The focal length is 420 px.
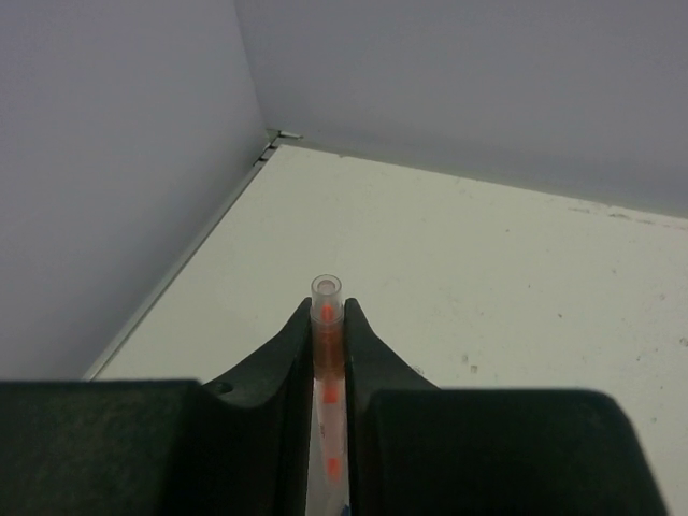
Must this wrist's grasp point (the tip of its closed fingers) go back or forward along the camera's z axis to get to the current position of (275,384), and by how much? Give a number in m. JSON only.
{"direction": "back", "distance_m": 0.068}

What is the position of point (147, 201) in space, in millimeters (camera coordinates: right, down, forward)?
(-211, -62, 433)

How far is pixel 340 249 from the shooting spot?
442 mm

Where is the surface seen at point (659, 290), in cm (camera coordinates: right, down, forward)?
(28.6, 2.7, 38.3)

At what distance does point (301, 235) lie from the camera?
45.9 cm

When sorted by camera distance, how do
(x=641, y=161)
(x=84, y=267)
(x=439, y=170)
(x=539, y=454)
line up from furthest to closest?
(x=439, y=170) → (x=641, y=161) → (x=84, y=267) → (x=539, y=454)

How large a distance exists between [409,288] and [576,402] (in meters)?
0.372

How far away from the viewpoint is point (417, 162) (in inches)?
21.62

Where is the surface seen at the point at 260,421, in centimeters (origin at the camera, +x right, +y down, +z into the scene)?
(-1.2, 2.1, 5.5)

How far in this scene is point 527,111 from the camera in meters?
0.452

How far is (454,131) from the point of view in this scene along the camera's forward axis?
504mm

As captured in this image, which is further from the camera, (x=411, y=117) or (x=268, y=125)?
(x=268, y=125)

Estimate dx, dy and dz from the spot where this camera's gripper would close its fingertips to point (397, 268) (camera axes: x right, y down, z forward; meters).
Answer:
(0.055, -0.017, 0.273)

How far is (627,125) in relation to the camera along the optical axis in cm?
42.5

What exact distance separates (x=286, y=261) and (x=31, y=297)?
8.67 inches

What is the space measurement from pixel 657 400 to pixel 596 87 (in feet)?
0.962

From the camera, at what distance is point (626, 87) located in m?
0.400

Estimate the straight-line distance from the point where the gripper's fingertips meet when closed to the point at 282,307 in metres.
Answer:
0.258

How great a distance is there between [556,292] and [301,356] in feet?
1.156

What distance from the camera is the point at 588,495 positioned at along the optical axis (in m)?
0.030

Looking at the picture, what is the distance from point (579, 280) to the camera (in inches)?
15.64

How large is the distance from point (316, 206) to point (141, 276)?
20.6 cm

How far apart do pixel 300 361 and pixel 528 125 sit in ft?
1.493

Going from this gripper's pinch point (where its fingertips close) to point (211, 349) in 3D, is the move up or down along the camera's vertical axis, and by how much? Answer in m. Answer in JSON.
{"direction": "down", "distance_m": 0.055}

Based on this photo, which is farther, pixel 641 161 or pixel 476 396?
pixel 641 161

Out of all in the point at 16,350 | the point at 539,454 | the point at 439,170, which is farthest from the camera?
the point at 439,170

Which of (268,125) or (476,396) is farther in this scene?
(268,125)
